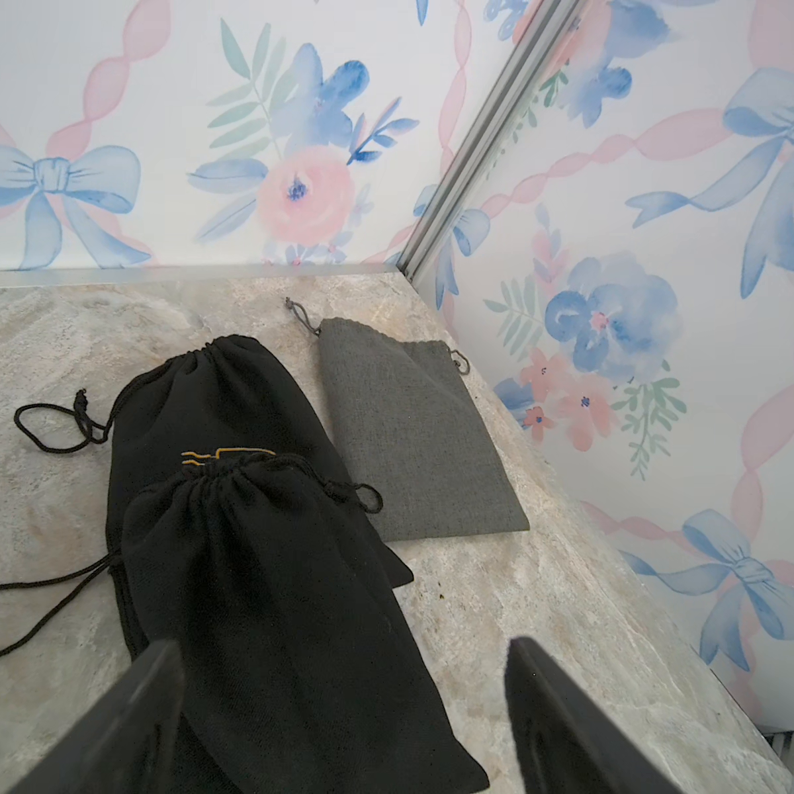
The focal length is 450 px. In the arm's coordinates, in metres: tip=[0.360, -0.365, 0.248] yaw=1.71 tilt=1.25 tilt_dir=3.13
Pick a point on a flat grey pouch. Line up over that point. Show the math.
Flat grey pouch: at (415, 441)
Spot straight below the gripper: (179, 776)
Gap right in the picture ≈ 0.165 m
Gap up in the picture ≈ 0.256 m
Picture right, in the arm's axes = (cos(yaw), sin(yaw)) = (cos(1.71), sin(1.71)) = (-0.139, 0.990)
Picture up, in the arm's axes = (-sin(yaw), cos(yaw)) = (-0.990, -0.139)
Move = gap right × picture right + gap up × picture up = 0.165 × (-0.139, 0.990) + 0.256 × (-0.990, -0.139) = (-0.276, 0.128) m
Goal = tip + move = (0.360, -0.365) + (-0.276, 0.128) = (0.084, -0.237) m
Distance to move = √((-0.276)² + 0.128²) = 0.304 m
Lined up before the move (within 0.02 m)? 0.304 ≥ 0.02, so no
